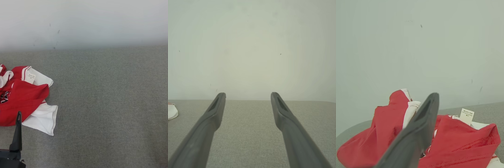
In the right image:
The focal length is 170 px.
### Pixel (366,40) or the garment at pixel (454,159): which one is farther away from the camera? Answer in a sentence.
Between the garment at pixel (454,159) and pixel (366,40), the one that lies farther from the camera is pixel (366,40).

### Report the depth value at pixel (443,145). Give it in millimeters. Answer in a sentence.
In this image, the depth of pixel (443,145) is roughly 249 millimeters.

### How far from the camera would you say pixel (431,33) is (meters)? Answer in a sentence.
The z-distance from the camera to pixel (431,33) is 0.573 meters.

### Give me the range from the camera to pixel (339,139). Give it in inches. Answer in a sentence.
The depth of pixel (339,139) is 19.8 inches.

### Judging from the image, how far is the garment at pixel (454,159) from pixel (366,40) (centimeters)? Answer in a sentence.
As the crow flies, the garment at pixel (454,159) to pixel (366,40) is 48.7 centimeters.

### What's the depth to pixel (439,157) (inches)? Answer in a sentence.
The depth of pixel (439,157) is 9.1 inches.

